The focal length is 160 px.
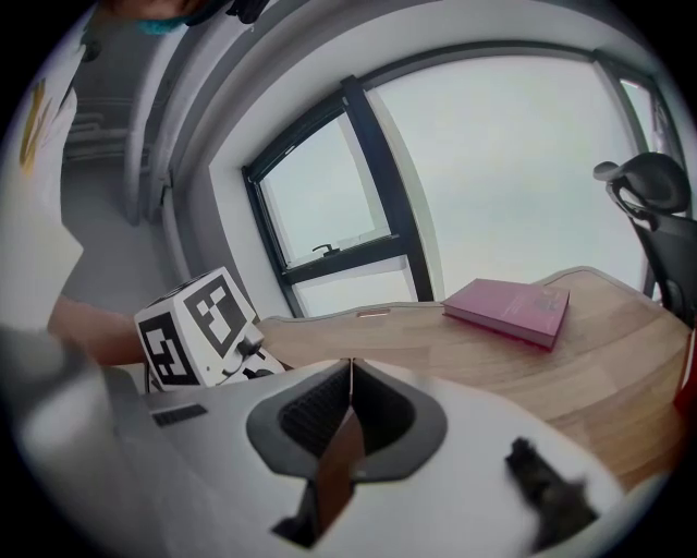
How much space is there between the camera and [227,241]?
0.846 metres

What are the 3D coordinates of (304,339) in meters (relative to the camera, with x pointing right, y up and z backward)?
(-0.148, -0.193, -0.490)

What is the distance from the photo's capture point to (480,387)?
16.3 centimetres

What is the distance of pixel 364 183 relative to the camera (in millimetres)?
771

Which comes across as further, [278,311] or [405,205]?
[278,311]

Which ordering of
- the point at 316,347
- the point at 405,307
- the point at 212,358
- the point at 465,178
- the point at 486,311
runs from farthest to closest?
1. the point at 465,178
2. the point at 405,307
3. the point at 316,347
4. the point at 486,311
5. the point at 212,358

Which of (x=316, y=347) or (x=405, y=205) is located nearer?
(x=316, y=347)

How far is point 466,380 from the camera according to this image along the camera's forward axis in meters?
0.183

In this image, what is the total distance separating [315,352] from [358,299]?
0.623 meters

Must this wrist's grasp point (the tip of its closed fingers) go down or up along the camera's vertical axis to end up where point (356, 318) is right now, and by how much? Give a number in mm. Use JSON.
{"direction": "down", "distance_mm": 76}

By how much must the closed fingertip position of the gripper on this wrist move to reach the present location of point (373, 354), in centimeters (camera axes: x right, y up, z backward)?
(5.1, -10.5, -21.4)

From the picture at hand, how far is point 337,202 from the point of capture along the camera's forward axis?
2.836 ft

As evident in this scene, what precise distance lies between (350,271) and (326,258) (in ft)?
0.531

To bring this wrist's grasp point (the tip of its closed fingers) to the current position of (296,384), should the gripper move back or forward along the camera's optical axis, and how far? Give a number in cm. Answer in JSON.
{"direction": "back", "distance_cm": 4.0}

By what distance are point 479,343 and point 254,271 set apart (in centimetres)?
114.3

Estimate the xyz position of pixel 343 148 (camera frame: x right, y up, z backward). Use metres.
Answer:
(-0.042, 0.689, -0.742)

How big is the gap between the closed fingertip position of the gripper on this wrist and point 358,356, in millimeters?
249

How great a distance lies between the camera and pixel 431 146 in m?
0.590

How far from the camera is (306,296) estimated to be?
1186 mm

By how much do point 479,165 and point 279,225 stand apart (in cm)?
122.1

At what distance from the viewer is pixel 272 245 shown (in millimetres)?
1089

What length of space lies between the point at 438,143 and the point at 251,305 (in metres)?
1.342

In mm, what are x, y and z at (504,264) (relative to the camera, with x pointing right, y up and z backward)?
(730, 67, -616)

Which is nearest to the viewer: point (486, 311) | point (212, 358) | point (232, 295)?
point (212, 358)

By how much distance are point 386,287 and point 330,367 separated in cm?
82.8

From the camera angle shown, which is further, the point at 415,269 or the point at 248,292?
the point at 248,292

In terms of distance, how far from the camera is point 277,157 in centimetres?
84.6
